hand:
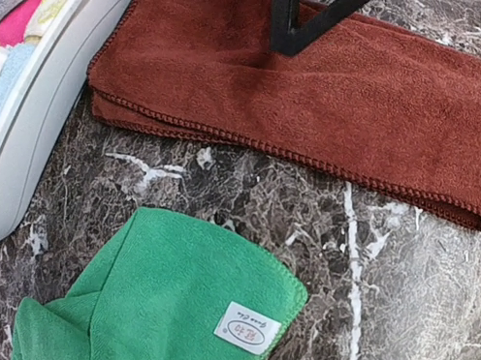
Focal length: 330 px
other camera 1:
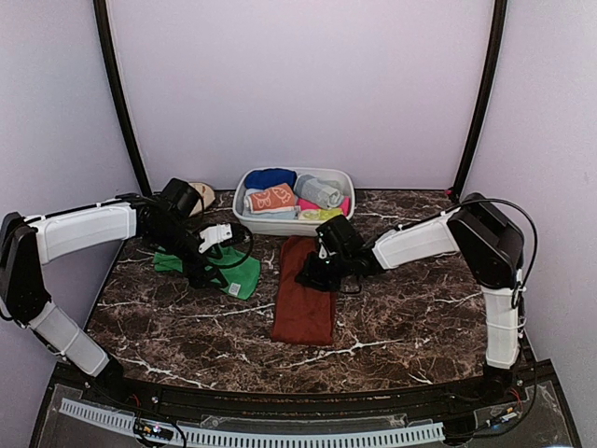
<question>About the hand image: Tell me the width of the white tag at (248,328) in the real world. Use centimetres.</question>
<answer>approx. 3.5 cm</answer>
